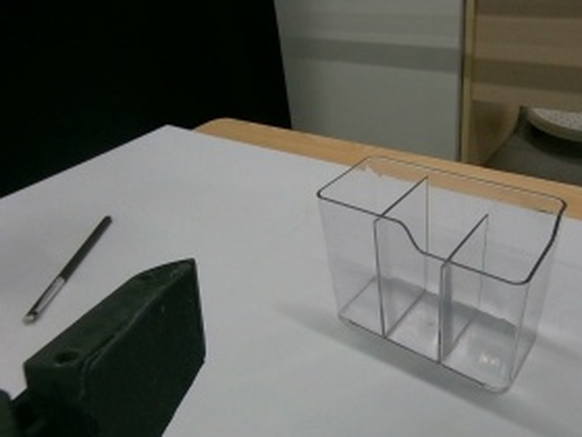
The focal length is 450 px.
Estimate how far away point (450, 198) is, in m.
0.285
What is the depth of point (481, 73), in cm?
142.9
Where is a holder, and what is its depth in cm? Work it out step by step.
Location: (443, 236)
Edges: (407, 348), (448, 174)
Apparent span = sqrt((448 - 407)**2 + (348 - 174)**2) = 179 px
Actual span ~ 11.2 cm
Distance from the camera = focal length * actual span / apparent span = 450 * 11.2 / 179 = 28.2 cm
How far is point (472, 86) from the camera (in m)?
1.465
